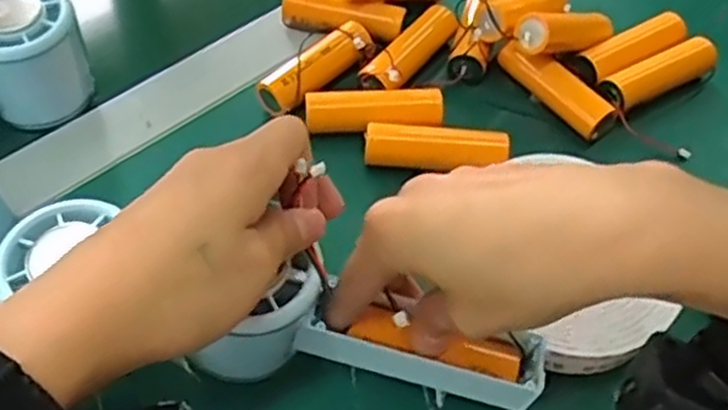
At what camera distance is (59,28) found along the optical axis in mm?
378

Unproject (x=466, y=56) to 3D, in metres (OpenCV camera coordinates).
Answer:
(0.056, -0.082, 0.428)

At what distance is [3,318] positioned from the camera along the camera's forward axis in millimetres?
200

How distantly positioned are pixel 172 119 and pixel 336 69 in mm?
93

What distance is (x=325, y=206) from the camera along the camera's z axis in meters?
0.324

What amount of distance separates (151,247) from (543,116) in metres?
0.266

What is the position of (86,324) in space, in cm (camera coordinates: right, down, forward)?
(-7.6, 3.3, 20.8)

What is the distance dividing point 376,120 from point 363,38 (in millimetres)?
58

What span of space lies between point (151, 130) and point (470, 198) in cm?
22.2

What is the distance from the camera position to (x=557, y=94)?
1.382 feet

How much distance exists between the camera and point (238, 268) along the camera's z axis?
237 mm

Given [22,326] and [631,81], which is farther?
[631,81]

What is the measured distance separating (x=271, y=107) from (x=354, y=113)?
0.047m

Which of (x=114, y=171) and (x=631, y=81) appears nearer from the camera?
(x=114, y=171)

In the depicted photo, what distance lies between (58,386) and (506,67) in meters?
0.316

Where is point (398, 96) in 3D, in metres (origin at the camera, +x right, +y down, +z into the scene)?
(0.018, -0.057, 0.403)

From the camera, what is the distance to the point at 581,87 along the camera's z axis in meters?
0.417

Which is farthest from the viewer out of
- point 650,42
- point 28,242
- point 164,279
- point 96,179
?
point 650,42

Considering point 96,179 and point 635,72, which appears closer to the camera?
point 96,179

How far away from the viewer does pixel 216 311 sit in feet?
0.766

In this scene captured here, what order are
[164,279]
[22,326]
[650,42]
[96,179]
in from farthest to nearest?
1. [650,42]
2. [96,179]
3. [164,279]
4. [22,326]

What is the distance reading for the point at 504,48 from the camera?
43.7cm

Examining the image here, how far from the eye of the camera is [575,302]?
9.41 inches
